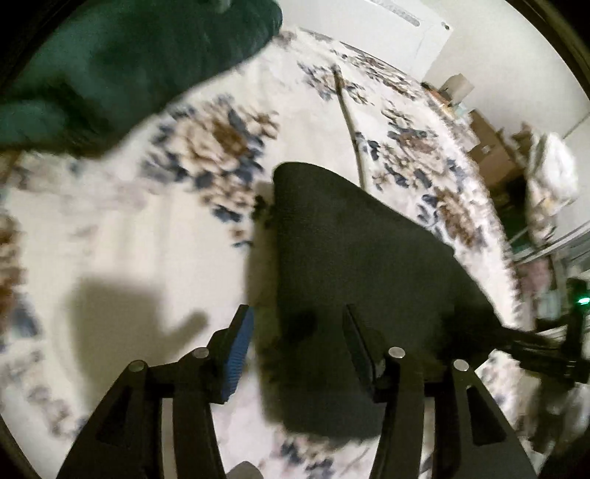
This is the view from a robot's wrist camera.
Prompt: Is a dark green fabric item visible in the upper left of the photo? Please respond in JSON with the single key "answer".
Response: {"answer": "yes"}

Prompt: Which object has the greater depth, the spot at pixel (411, 189) or the black knit garment at pixel (354, 265)?
Response: the spot at pixel (411, 189)

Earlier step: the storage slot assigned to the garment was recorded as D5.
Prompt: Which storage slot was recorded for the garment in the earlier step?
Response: The recorded storage slot was D5.

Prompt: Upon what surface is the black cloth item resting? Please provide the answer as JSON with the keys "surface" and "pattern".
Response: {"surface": "fabric cover", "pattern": "floral"}

Prompt: Distance of the floral bedspread at pixel (111, 236) from the lens? No need to be exact.
Response: 6 inches

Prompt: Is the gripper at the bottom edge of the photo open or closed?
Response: The gripper is open.

